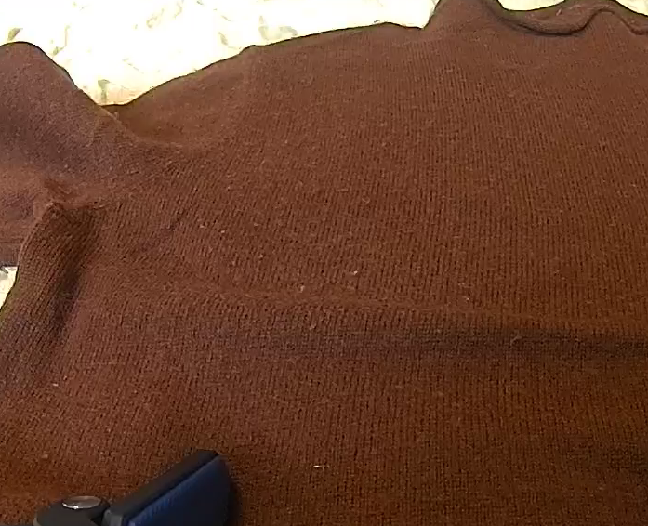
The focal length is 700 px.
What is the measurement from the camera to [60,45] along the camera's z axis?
1.348 feet

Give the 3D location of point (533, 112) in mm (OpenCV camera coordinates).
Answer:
(81, -60, 264)

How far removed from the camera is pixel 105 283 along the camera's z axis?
20.0 cm

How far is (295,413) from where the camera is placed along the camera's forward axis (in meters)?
0.16

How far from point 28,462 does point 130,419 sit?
0.092 ft

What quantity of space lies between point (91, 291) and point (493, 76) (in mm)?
193

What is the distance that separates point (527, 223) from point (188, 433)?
0.12 meters

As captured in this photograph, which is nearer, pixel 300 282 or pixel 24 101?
pixel 300 282

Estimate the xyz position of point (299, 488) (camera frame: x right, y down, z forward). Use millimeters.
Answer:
(-6, 47, 143)

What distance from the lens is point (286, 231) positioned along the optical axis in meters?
0.21

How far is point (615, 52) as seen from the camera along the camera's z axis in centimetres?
31.2

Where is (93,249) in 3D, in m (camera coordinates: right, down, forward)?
(-0.074, -0.005, 0.213)

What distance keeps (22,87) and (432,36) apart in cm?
19.5

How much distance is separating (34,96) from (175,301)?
0.12 meters

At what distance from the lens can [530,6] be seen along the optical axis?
15.57 inches

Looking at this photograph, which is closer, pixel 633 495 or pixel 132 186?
pixel 633 495

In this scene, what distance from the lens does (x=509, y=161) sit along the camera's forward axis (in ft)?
0.77

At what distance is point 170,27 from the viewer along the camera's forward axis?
15.89 inches

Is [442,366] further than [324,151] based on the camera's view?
No

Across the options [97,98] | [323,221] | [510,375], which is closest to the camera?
[510,375]

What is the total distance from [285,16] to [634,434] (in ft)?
1.10

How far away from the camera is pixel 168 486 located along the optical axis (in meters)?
0.12

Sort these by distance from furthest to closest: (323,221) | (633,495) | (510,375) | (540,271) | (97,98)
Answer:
(97,98)
(323,221)
(540,271)
(510,375)
(633,495)
